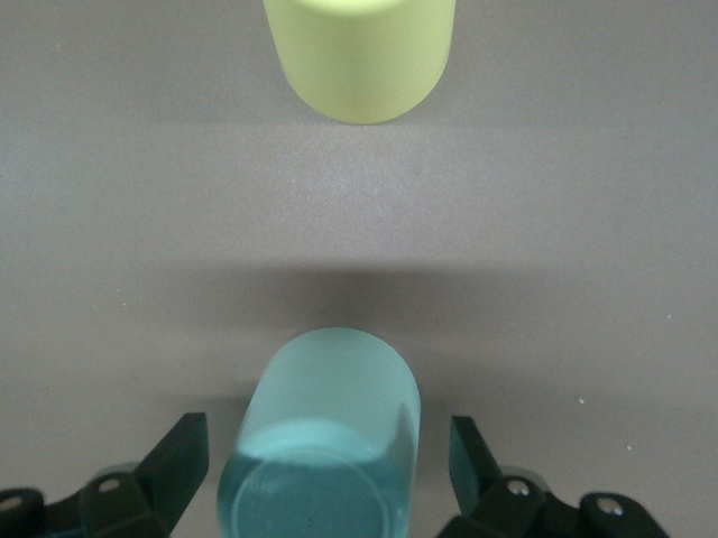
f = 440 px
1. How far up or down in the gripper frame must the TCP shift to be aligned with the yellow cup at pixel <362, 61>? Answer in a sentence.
The vertical component of the yellow cup at pixel <362, 61>'s offset from the gripper axis, in the wrist image, is 13.0 cm up.
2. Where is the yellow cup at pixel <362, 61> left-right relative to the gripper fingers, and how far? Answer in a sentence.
For the fingers to line up with the yellow cup at pixel <362, 61>, the hand should shift 1.1 cm right.
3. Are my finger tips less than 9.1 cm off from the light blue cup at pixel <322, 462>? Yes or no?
Yes.
